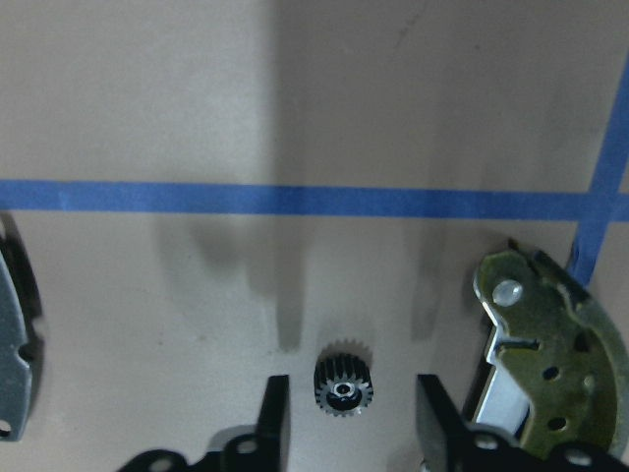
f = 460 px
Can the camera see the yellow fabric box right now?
no
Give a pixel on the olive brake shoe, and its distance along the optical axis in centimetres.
[550, 344], 15.2 centimetres
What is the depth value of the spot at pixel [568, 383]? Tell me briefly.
Roughly 16.0 centimetres from the viewpoint.
